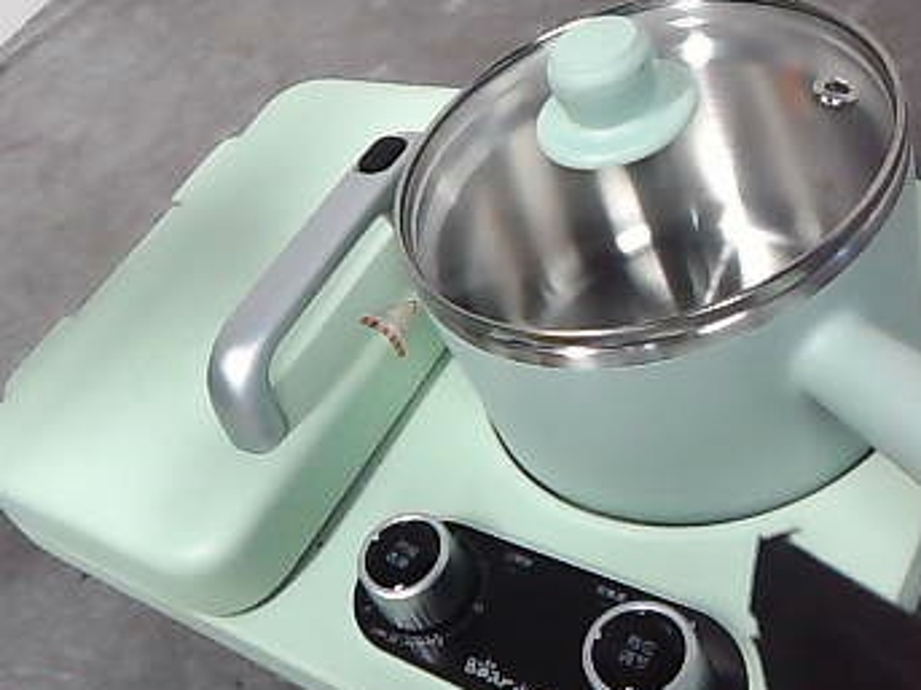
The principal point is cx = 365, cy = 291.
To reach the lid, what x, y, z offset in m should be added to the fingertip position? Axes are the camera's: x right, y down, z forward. [0.092, -0.068, 0.239]
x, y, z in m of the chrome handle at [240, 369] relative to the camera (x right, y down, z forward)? [-0.044, 0.027, 0.421]
